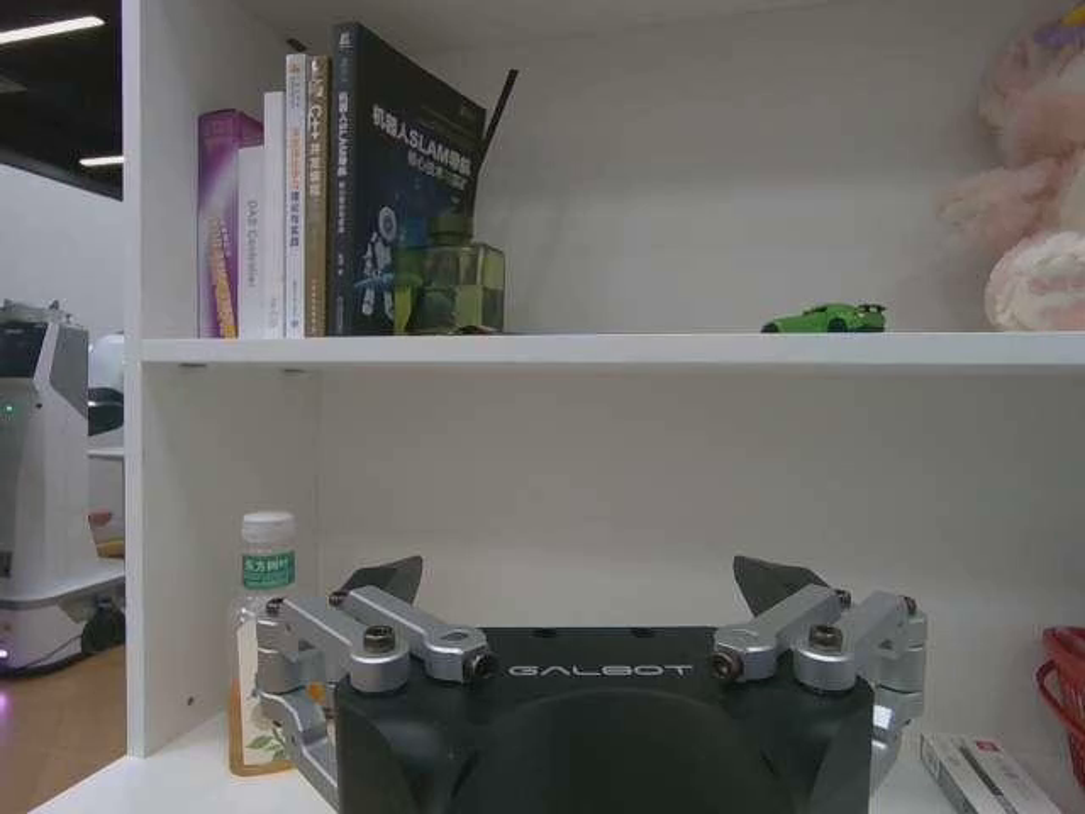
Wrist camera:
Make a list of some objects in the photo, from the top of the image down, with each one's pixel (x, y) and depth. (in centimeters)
white book: [295, 83], 54.3 cm
brown book: [317, 92], 53.8 cm
white book: [273, 126], 55.0 cm
purple box: [221, 133], 57.2 cm
black book: [407, 143], 59.3 cm
white book: [250, 160], 56.6 cm
pink plush toy: [1029, 212], 47.6 cm
white robot: [377, 280], 56.5 cm
green glass bottle: [455, 284], 57.2 cm
green toy car: [828, 317], 43.2 cm
plastic tea bottle: [268, 538], 53.0 cm
white robot: [60, 602], 236.0 cm
red basket: [1065, 646], 54.8 cm
white box: [977, 775], 49.4 cm

